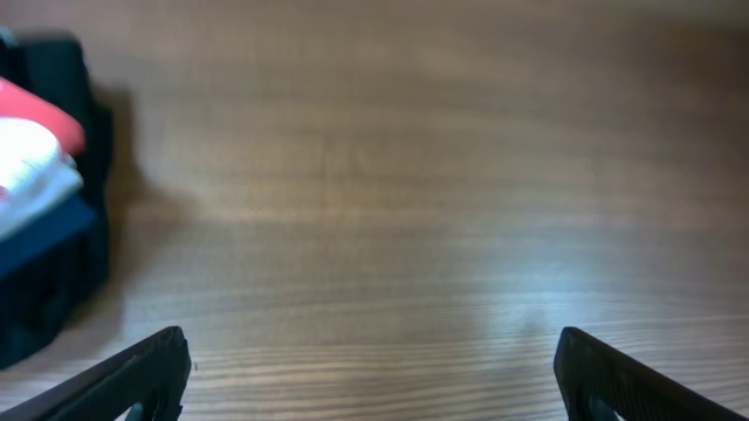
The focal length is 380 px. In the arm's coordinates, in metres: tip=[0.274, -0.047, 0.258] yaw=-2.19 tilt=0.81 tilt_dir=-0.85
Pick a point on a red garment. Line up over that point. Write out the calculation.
Red garment: at (21, 104)
Where the gripper would land: (301, 340)
Offset right in the image ≈ -0.177 m
Offset up in the image ≈ 0.126 m
Image right, in the arm's axes = (cos(yaw), sin(yaw)) = (cos(-2.19), sin(-2.19)) = (-0.580, -0.814)
Image up, in the arm's axes = (-sin(yaw), cos(yaw)) = (0.814, -0.580)
Move = offset right × image right + offset up × image up = -0.177 × (-0.580, -0.814) + 0.126 × (0.814, -0.580) = (0.205, 0.071) m
New position = tip + move = (0.274, -0.047) + (0.205, 0.071) = (0.479, 0.024) m
Distance to move = √(0.205² + 0.071²) = 0.217 m
Lined up to begin with (within 0.02 m)? 0.217 ≥ 0.02, so no
